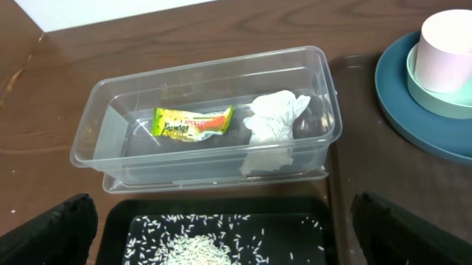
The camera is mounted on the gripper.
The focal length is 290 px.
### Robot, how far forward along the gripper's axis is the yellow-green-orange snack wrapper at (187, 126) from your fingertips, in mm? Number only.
297

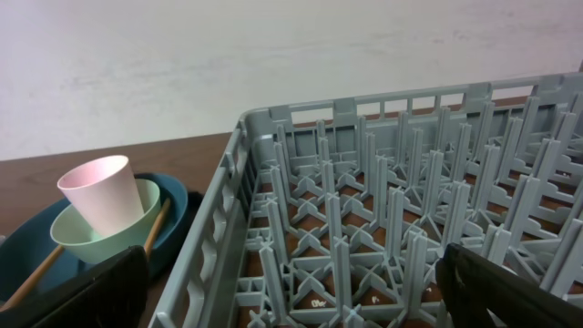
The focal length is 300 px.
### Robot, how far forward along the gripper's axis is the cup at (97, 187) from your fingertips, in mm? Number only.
200

